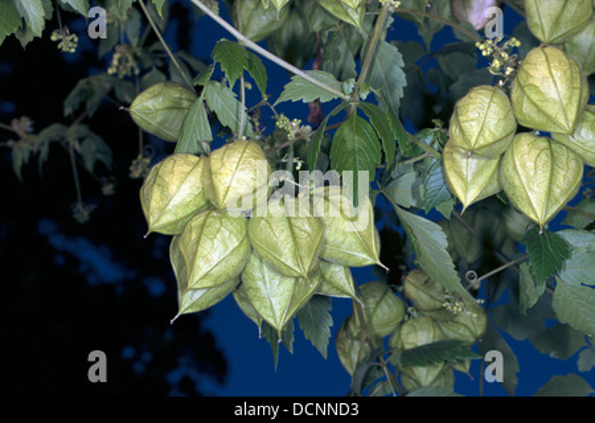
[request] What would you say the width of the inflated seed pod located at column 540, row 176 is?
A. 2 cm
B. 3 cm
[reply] B
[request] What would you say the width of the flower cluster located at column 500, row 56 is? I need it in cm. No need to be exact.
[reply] 2 cm
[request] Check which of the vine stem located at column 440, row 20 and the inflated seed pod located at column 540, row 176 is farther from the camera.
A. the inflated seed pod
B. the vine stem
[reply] B
